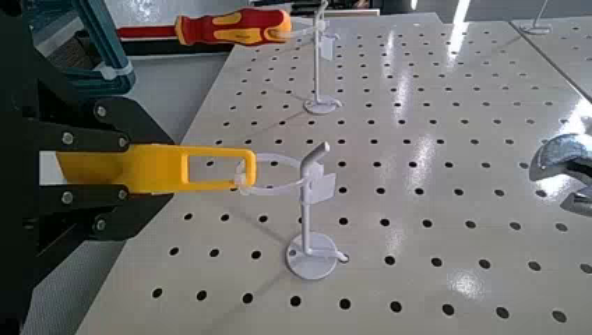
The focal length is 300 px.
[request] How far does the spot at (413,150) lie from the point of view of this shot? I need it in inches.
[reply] 10.2 inches
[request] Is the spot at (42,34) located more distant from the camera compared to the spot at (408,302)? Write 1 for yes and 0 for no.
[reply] 1
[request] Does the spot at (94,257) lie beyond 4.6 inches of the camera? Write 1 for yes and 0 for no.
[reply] 1
